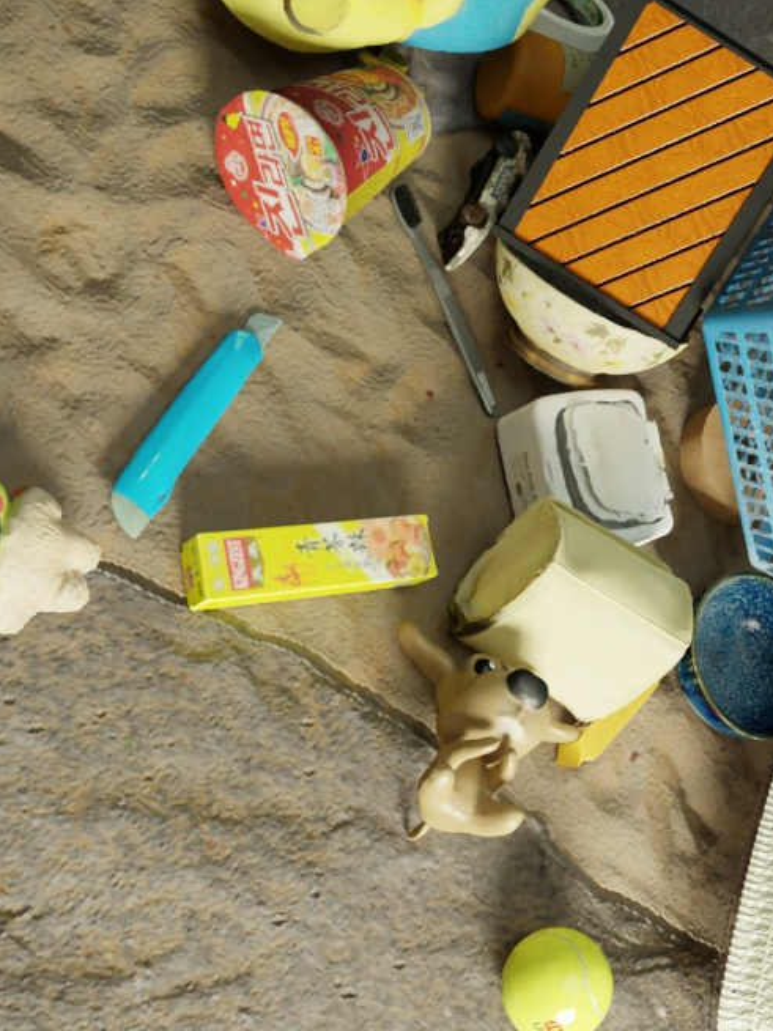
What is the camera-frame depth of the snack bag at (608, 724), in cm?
94.1
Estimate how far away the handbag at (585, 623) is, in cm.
89.3
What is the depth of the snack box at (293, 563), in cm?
85.0
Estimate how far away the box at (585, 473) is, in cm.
94.9
